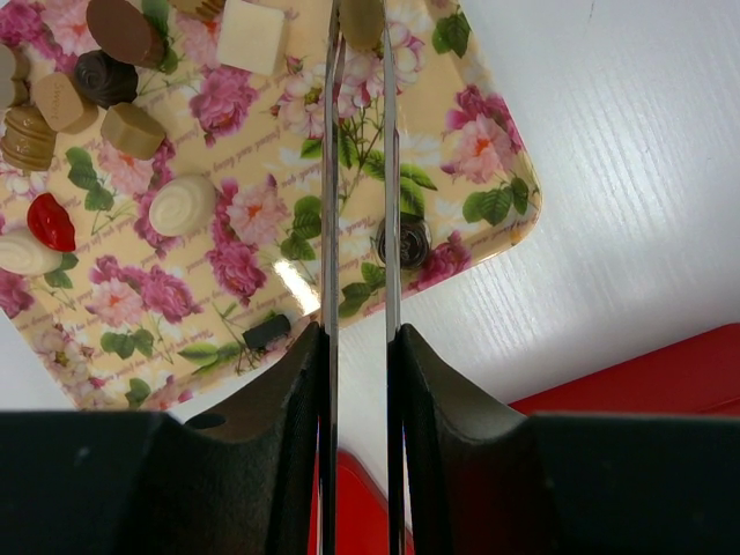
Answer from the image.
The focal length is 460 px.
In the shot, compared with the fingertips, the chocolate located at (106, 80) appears higher.
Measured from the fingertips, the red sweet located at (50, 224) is 20 centimetres away.
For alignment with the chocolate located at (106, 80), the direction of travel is left.
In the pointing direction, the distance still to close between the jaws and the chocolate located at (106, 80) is 13 centimetres.
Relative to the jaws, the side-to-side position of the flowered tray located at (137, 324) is 13 centimetres to the left.
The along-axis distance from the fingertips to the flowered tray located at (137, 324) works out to 7 centimetres.
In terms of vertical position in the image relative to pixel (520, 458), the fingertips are further up.
